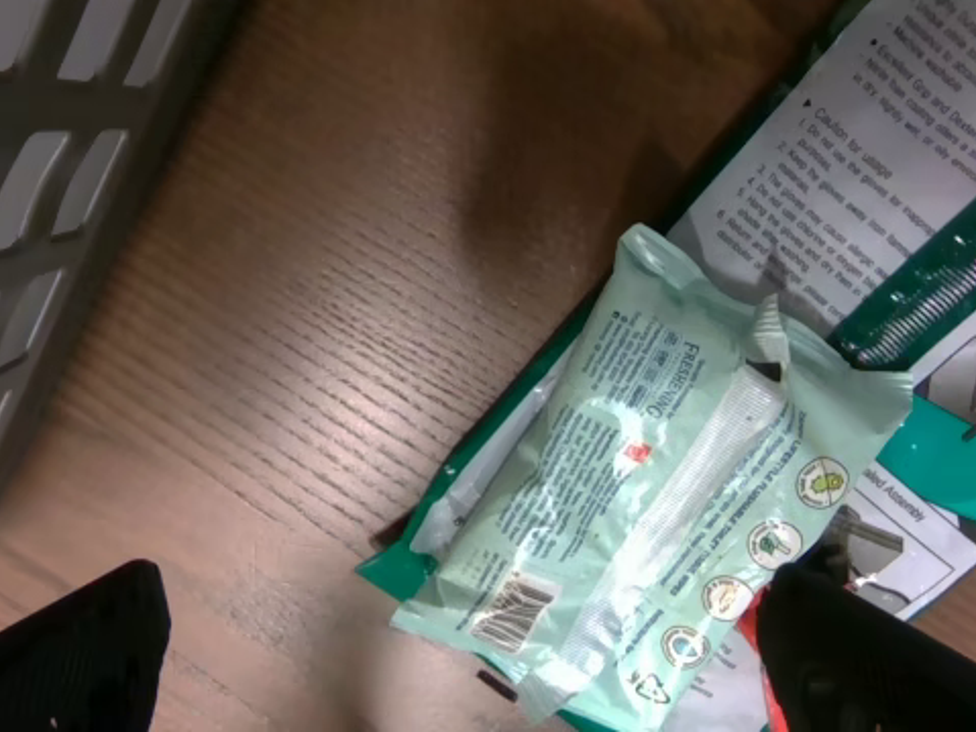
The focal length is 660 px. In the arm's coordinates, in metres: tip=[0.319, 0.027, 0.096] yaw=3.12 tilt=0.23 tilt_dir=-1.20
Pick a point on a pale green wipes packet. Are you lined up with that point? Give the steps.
Pale green wipes packet: at (671, 484)
Spot straight below the gripper: (486, 390)
Gap right in the picture ≈ 0.047 m
Gap up in the picture ≈ -0.012 m
Picture right, in the arm's axes = (cos(yaw), sin(yaw)) = (cos(3.12), sin(3.12)) = (-1.000, 0.022)
Picture up, in the arm's axes = (-sin(yaw), cos(yaw)) = (-0.022, -1.000)
Move = gap right · picture right + gap up · picture up = 0.047 · (-1.000, 0.022) + (-0.012) · (-0.022, -1.000) = (-0.047, 0.013) m
New position = tip + move = (0.319, 0.027) + (-0.047, 0.013) = (0.272, 0.040) m
Length of the move = √((-0.047)² + 0.013²) = 0.049 m
Lined up (within 0.02 m)? 0.049 ≥ 0.02, so no
